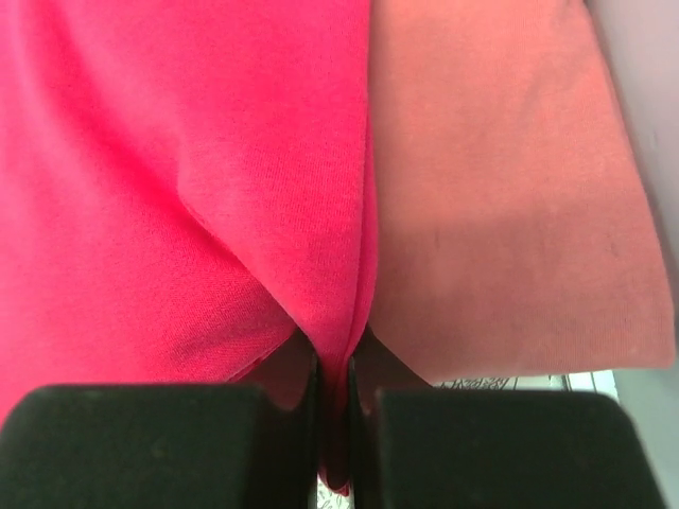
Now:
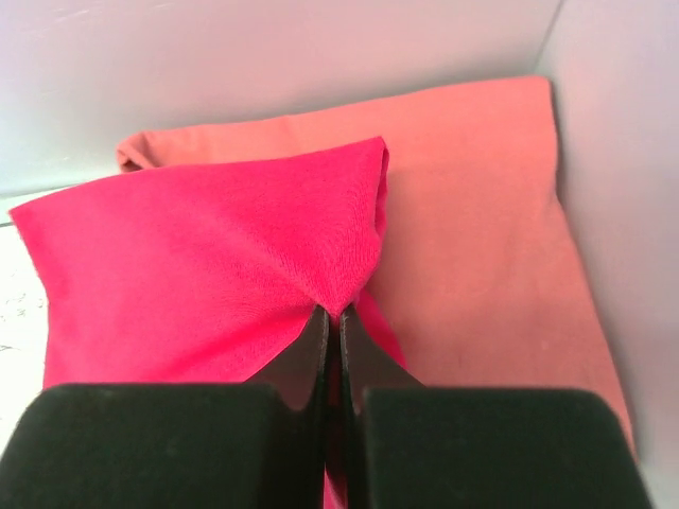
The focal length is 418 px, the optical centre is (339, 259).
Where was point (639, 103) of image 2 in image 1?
out of view
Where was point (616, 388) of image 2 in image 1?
[658, 260]
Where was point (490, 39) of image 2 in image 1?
out of view
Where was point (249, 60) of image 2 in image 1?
out of view
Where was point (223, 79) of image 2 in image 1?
out of view
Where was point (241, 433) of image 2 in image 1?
on the gripper
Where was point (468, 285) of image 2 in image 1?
[448, 133]
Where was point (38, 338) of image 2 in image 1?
out of view
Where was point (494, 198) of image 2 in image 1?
[486, 3]
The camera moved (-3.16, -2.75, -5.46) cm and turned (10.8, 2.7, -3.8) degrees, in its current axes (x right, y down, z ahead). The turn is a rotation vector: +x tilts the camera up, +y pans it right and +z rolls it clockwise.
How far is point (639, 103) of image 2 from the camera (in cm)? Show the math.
In image 1: out of view, so can't triangulate
Depth by eye: about 16.0 cm
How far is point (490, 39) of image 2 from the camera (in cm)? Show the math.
In image 1: out of view, so can't triangulate
Depth by eye: about 22.3 cm
